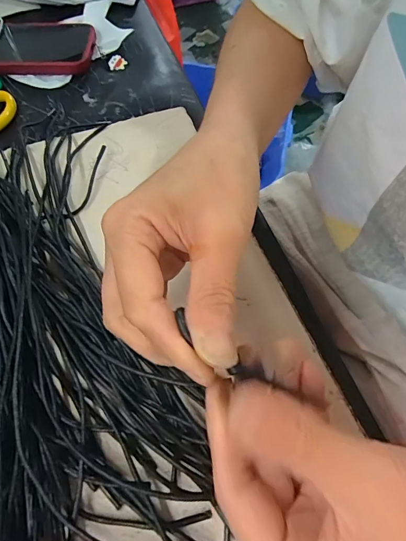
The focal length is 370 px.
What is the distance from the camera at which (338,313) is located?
0.351 m

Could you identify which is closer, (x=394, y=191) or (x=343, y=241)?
(x=394, y=191)

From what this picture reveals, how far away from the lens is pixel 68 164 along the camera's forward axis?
293 mm

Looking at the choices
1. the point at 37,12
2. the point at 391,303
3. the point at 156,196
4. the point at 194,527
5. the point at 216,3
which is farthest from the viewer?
the point at 216,3

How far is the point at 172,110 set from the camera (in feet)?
1.087

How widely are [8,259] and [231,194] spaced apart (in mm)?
165

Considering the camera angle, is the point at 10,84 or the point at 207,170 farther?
the point at 10,84

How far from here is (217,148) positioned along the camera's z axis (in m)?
0.170

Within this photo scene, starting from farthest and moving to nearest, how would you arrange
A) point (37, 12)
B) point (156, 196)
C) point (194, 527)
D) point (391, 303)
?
point (37, 12), point (391, 303), point (194, 527), point (156, 196)

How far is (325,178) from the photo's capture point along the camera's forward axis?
309 mm

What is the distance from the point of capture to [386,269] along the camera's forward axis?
28.0 cm

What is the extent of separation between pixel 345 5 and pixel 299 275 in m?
0.222

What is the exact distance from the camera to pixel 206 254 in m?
0.158

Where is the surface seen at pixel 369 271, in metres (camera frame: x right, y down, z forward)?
(0.126, -0.001, 0.292)

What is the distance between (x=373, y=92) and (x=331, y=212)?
107mm

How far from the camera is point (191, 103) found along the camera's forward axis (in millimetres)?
371

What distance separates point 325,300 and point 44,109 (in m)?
0.334

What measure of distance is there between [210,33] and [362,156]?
1.886m

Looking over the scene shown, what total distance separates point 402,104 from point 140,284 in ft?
0.620

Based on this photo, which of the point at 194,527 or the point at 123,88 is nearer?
the point at 194,527

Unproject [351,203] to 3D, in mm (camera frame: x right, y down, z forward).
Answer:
(111, -51, 279)

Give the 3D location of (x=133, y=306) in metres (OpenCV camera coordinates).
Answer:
(-0.028, 0.014, 0.150)

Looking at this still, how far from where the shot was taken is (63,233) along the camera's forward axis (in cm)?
26.0
